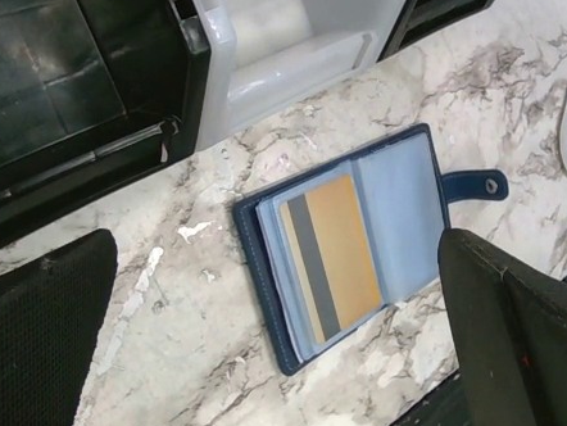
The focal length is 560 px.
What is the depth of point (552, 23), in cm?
48.2
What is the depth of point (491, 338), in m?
0.111
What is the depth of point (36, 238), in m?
0.236
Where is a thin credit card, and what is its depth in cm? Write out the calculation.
Location: (320, 214)
Edge pixels: (313, 189), (351, 325)
Span in the image = sqrt((351 - 313)^2 + (325 - 189)^2) = 141 px
Real span ≈ 8.5 cm
Distance = focal length * real span / span in the image = 560 * 8.5 / 141 = 33.8 cm
